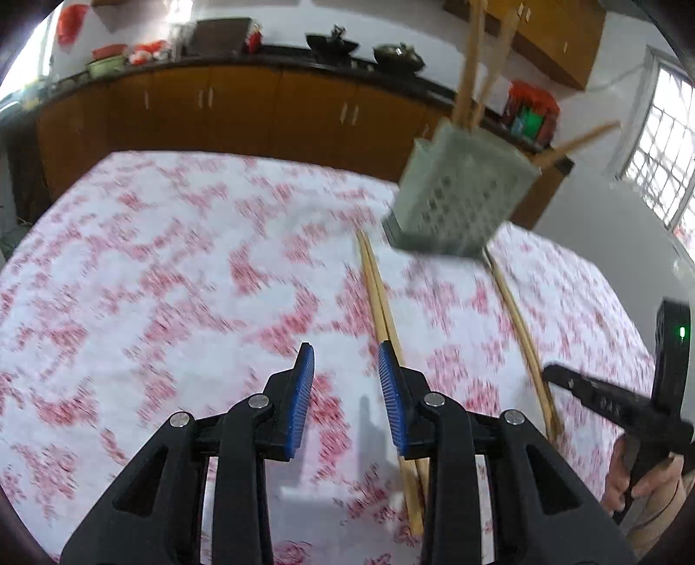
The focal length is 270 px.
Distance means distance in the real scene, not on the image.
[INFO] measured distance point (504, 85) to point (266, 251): 226.6 centimeters
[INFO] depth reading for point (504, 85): 136.8 centimeters
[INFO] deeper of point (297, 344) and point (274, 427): point (297, 344)
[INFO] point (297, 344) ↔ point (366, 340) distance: 5.1 centimeters
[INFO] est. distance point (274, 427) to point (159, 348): 12.3 centimeters
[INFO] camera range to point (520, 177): 22.1 centimeters
